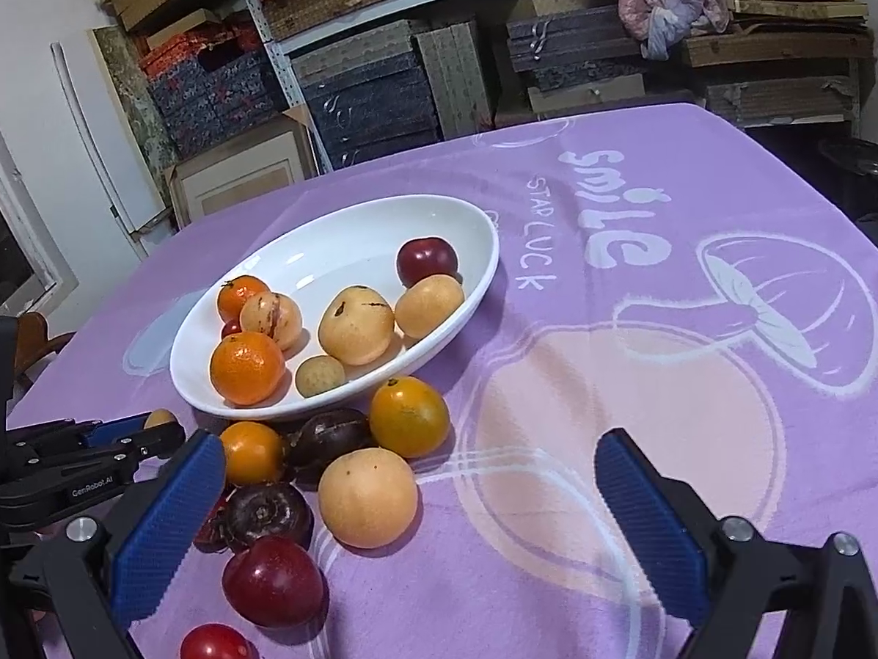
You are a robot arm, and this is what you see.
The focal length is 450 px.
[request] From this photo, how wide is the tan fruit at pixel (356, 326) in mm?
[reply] 43
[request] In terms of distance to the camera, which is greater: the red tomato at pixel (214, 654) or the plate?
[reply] plate
